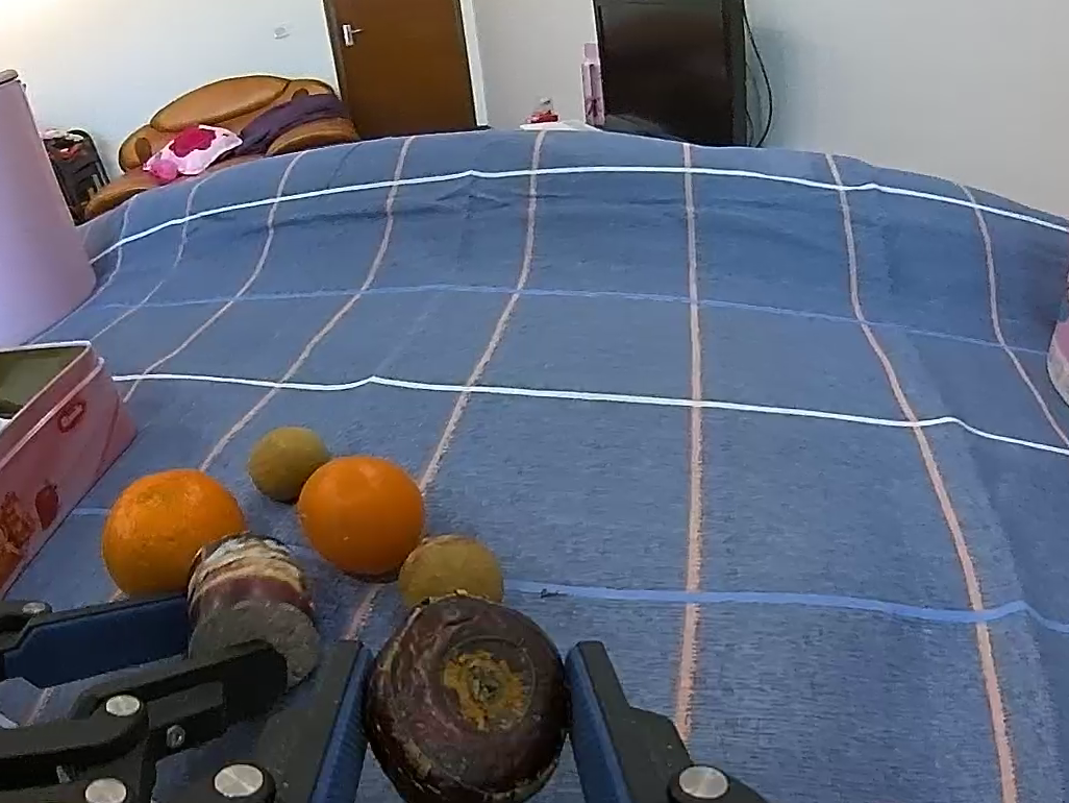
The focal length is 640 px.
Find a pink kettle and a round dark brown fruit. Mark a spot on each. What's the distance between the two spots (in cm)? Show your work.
Pink kettle: pixel (1, 243), depth ≈ 36.0 cm
Round dark brown fruit: pixel (465, 709), depth ≈ 10.0 cm
Offset across the image ≈ 41.0 cm
Depth offset = 36.0 - 10.0 = 26.0 cm
Straight-line distance = √(offset across the image² + depth offset²) = √(41.0² + 26.0²) = 48.5 cm
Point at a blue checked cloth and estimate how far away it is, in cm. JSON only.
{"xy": [748, 421], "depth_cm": 21.4}
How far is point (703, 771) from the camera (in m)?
0.076
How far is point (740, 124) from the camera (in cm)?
122.9
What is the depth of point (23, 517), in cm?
20.7
